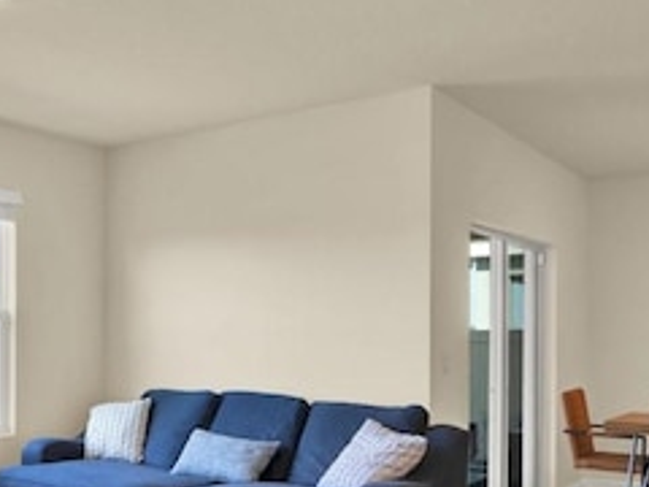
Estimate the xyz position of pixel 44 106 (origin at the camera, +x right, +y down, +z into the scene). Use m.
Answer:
(-1.60, -0.78, 4.71)

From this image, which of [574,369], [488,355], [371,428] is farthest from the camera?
[574,369]

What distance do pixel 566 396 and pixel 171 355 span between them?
2.67 meters

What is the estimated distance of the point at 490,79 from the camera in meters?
4.52

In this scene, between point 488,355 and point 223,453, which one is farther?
point 488,355

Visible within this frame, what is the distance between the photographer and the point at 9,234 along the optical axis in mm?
5089

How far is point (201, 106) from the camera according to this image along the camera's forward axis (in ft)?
15.9

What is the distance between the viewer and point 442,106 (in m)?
4.69

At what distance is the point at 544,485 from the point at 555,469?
0.17 metres

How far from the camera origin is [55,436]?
513 centimetres

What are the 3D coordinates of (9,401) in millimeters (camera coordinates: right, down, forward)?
(-1958, 980, 4945)

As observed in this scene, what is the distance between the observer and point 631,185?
735 cm

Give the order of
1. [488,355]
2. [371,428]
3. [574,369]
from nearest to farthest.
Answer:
[371,428] < [488,355] < [574,369]

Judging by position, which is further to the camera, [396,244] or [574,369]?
[574,369]

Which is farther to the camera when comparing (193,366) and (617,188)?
(617,188)

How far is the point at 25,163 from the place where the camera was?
5.17 m

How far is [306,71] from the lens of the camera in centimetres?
429

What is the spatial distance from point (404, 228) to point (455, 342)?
729mm

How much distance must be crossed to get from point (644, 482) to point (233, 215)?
319cm

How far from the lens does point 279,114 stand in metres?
5.06

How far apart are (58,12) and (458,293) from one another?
103 inches

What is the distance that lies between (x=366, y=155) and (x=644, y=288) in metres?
3.47

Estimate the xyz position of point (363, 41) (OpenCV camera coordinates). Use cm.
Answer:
(14, -87, 390)
